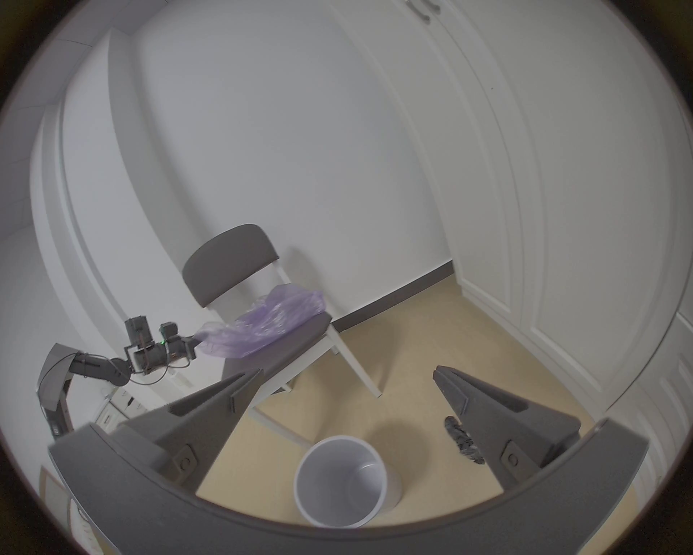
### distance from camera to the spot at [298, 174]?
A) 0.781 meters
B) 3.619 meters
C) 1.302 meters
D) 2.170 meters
A

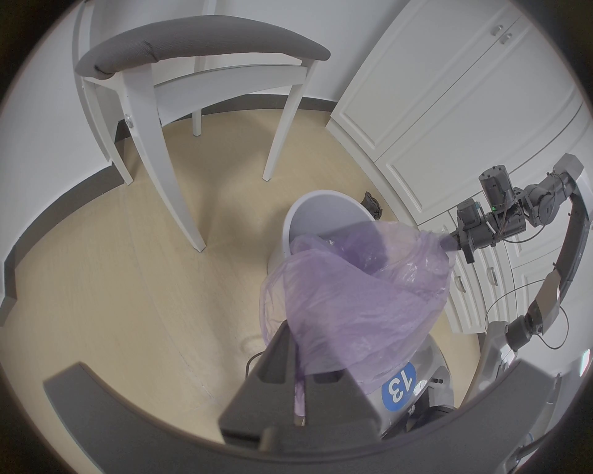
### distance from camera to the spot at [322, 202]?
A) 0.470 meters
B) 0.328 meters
B

